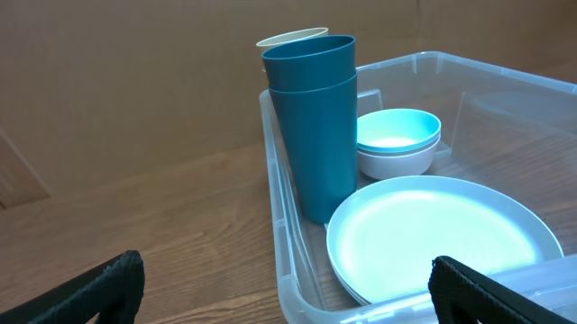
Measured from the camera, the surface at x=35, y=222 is 0.52 m away.
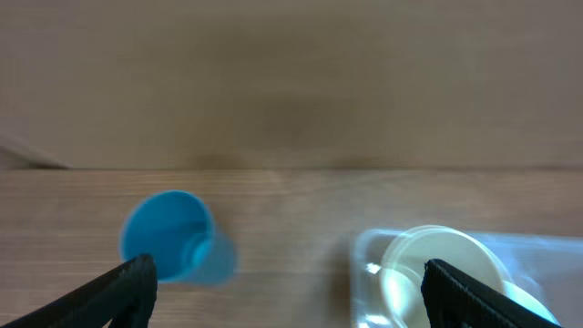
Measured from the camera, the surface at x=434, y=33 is 0.25 m away.
